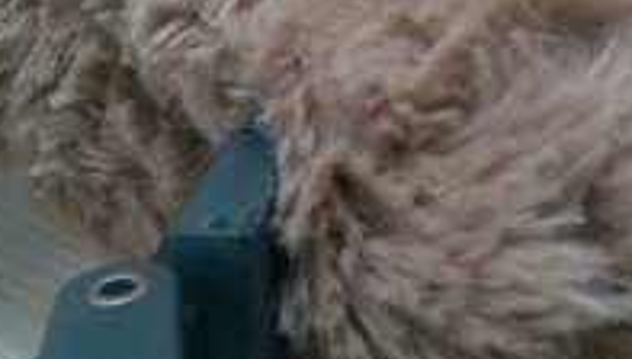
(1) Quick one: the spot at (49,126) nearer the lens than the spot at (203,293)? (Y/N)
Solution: N
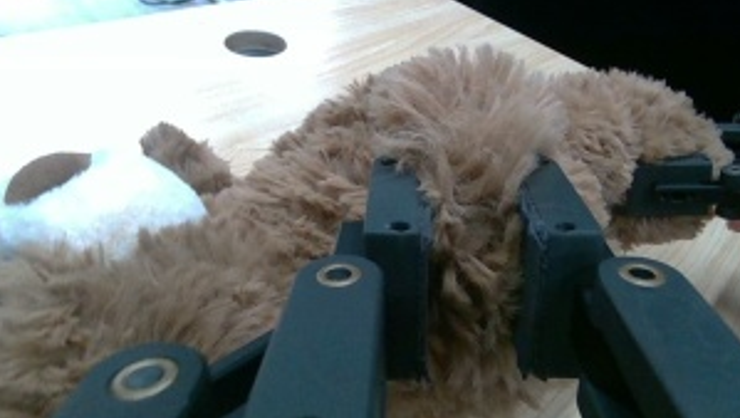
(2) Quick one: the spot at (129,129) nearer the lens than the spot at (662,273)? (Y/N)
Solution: N
